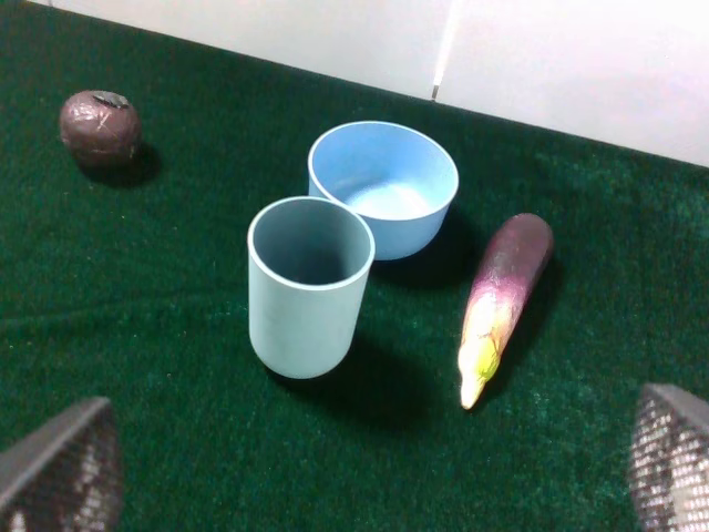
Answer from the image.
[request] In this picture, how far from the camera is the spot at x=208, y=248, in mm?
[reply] 500 mm
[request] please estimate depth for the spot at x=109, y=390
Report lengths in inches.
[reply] 16 in
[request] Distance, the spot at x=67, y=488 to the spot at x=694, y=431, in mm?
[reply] 88 mm
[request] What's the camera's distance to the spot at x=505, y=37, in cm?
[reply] 64 cm
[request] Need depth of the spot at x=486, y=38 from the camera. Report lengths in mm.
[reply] 647 mm
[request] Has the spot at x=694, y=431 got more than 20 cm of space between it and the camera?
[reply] No
